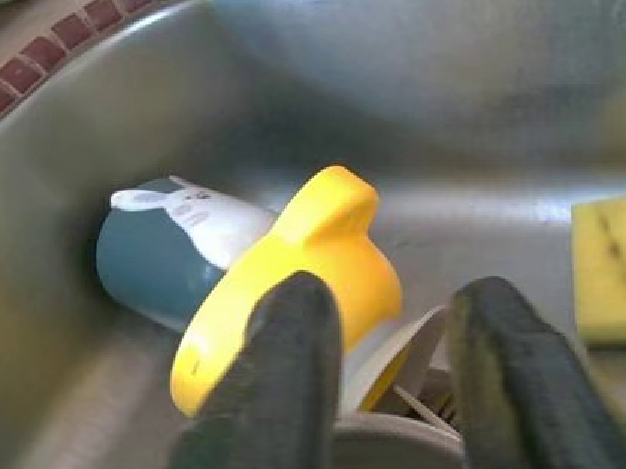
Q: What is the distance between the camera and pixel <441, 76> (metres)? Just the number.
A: 0.275
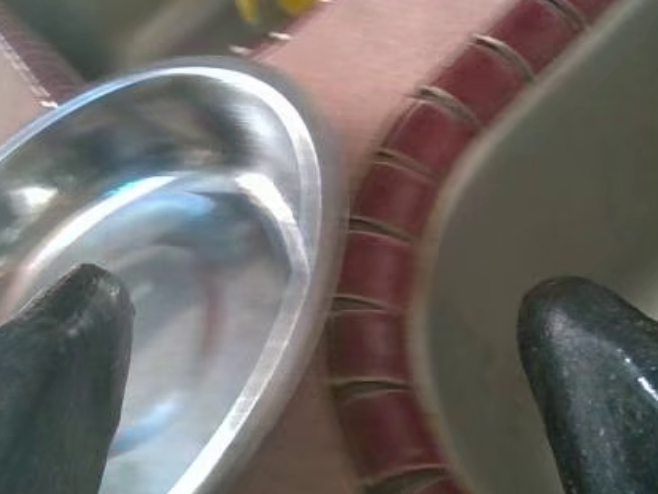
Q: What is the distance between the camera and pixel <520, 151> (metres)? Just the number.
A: 0.180
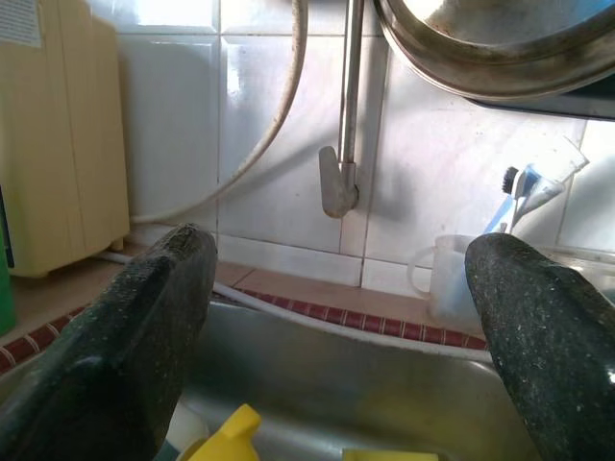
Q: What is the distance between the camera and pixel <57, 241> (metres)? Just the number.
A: 0.389
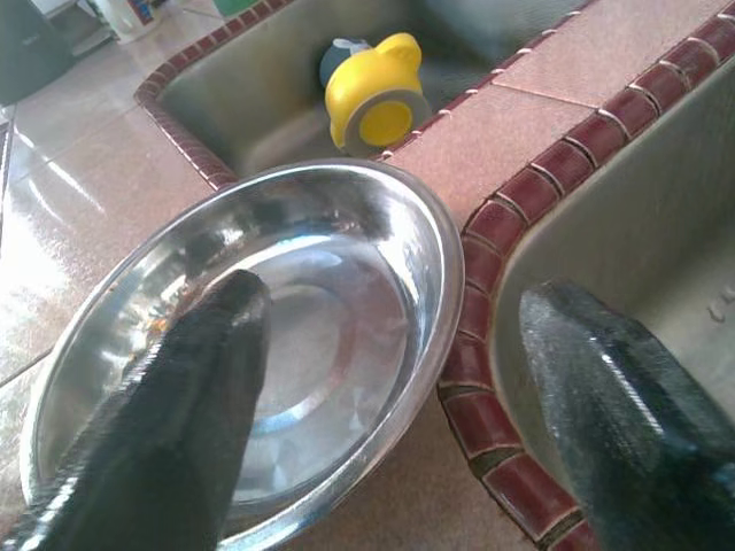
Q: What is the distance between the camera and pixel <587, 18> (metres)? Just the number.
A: 0.248
